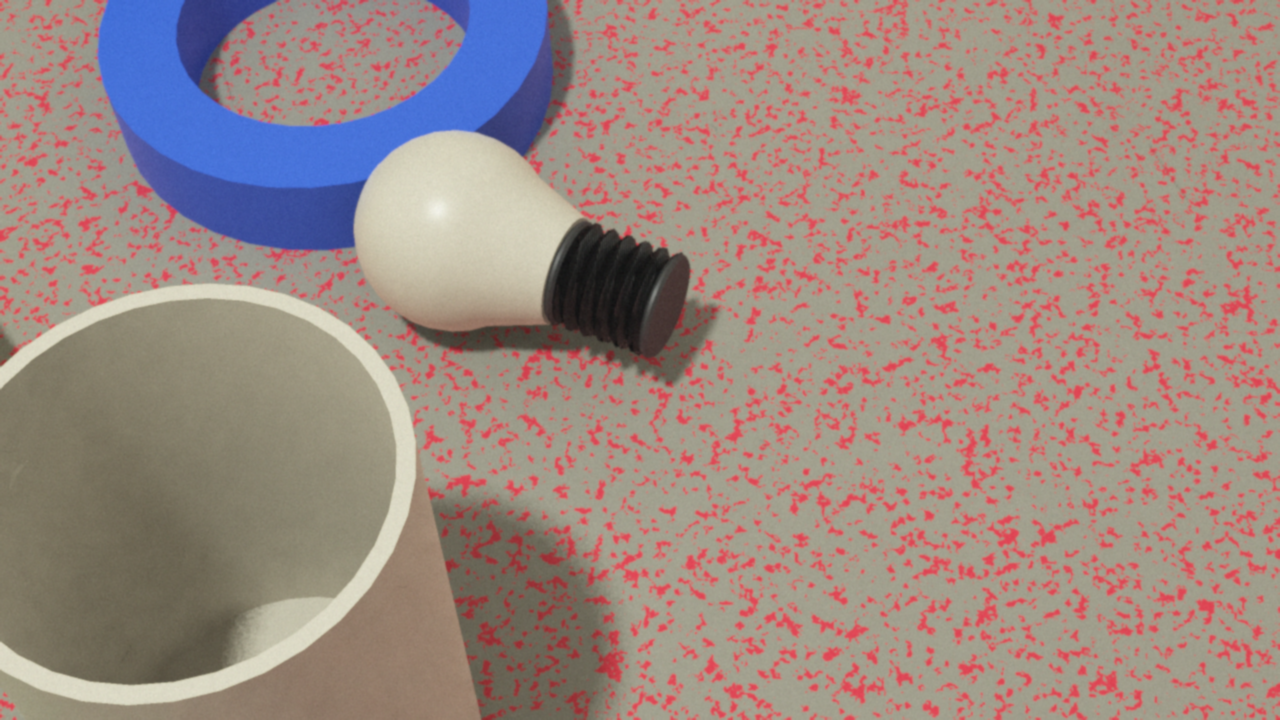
> Given 170 mm, is the bulb at pixel (506, 249) nearer the camera than that? Reply YES or NO.
NO
> What depth does the camera see the point at (364, 700) at (millimetres)? No need to be exact.
That's 279 mm.
> From this vantage point, how far off is the point at (1212, 255) (millimetres)? No need to be exact.
That's 433 mm.
